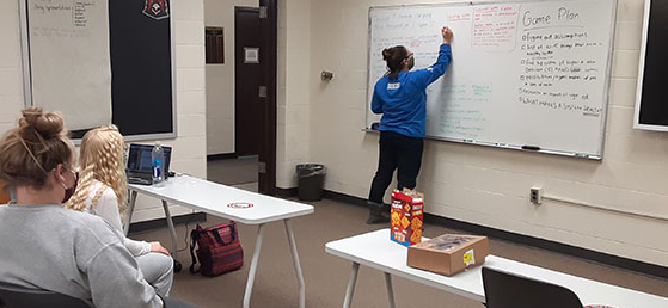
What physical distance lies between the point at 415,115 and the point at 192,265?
2190mm

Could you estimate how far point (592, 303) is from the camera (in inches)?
81.3

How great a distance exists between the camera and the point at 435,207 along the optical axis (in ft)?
18.4

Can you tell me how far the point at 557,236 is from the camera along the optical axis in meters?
4.82

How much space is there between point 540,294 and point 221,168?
6409mm

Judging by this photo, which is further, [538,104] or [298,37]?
[298,37]

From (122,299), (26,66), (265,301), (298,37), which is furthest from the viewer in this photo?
(298,37)

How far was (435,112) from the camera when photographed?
5.47 meters

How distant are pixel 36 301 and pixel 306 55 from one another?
5.08 meters

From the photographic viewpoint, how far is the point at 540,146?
480 cm

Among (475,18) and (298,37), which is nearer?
(475,18)

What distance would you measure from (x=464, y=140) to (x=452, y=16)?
98cm

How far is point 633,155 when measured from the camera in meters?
4.36

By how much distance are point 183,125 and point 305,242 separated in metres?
1.39

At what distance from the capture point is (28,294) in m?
1.71

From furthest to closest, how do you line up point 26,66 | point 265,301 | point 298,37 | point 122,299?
point 298,37 → point 26,66 → point 265,301 → point 122,299

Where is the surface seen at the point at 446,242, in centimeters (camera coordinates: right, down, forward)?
(41, 33, 243)

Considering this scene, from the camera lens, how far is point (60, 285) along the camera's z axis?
5.73 feet

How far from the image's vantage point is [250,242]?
496 cm

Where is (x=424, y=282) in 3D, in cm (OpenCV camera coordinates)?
(31, 44, 226)

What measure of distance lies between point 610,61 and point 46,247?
12.5 feet

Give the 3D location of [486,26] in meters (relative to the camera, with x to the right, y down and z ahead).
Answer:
(1.15, -0.96, 5.05)

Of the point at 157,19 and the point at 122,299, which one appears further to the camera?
the point at 157,19
